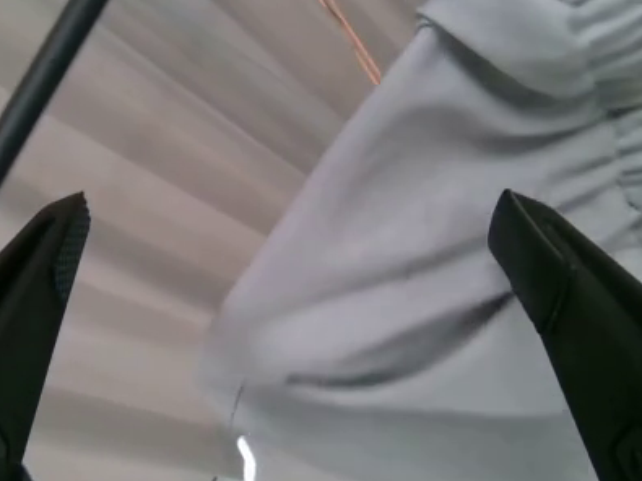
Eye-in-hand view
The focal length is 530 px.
### Tell me: the spot at (160, 402) or the spot at (109, 98), which is nearer the camera?
The spot at (109, 98)

### Could you estimate how far the spot at (88, 164) is from the camera?
Roughly 40.4 inches

### What's the camera's distance to the spot at (203, 101)?
Roughly 45.3 inches

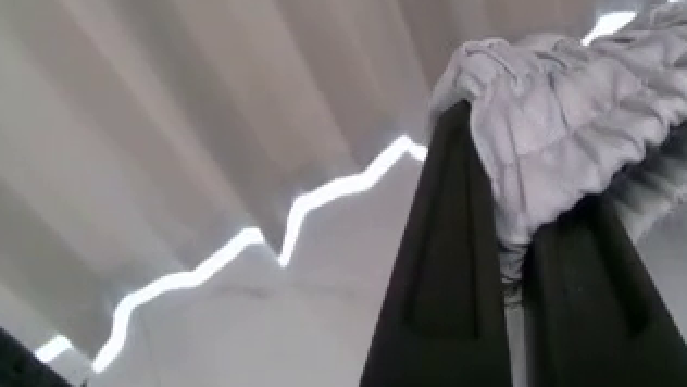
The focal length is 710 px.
### Could you estimate how far the spot at (116, 101) is from the camera?
Roughly 49.4 inches

### What's the camera's distance to the spot at (66, 57)?
Roughly 46.2 inches

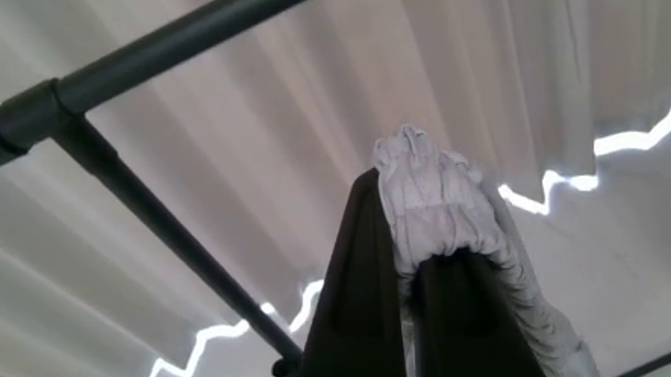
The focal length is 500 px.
### Could you estimate how far the spot at (603, 17) is from the camera?
Roughly 45.3 inches

### What's the camera's distance to the spot at (108, 170)?
Roughly 13.7 inches

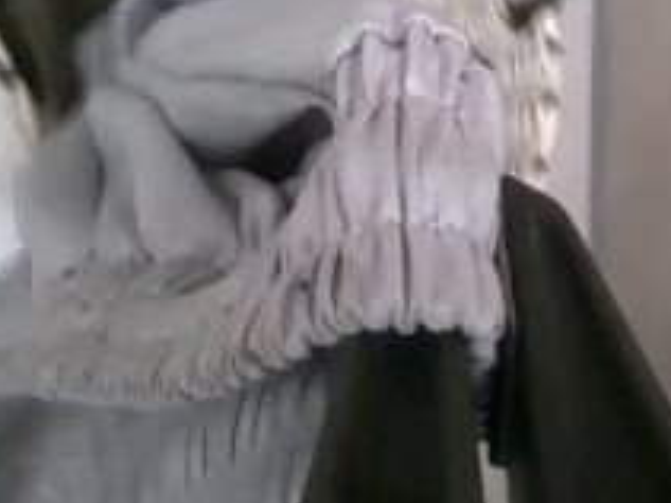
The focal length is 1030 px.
### Could you estimate how far the spot at (577, 125) is from the camera?
Roughly 47.5 inches

### What's the camera's distance to the spot at (7, 49)?
Roughly 14.7 inches

